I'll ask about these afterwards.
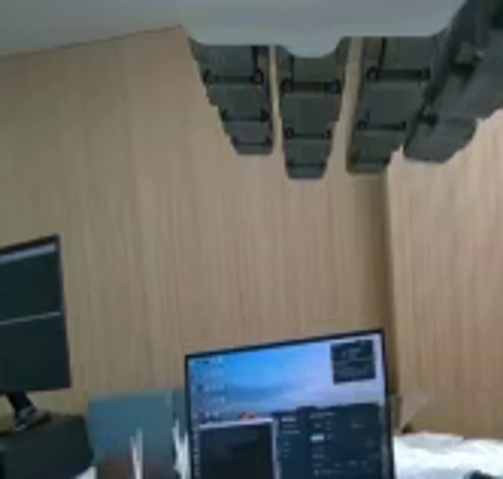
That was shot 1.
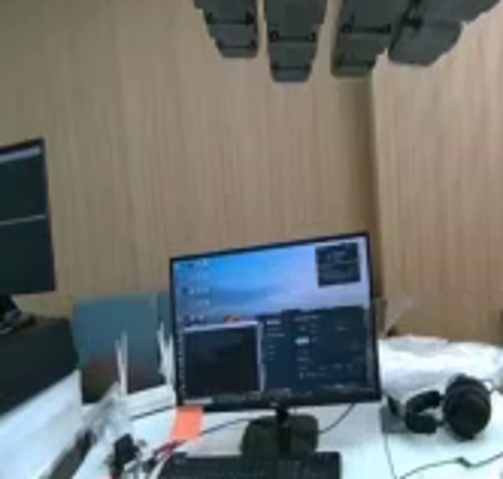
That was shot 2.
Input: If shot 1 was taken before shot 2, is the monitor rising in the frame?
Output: yes
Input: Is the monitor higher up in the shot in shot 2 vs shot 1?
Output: yes
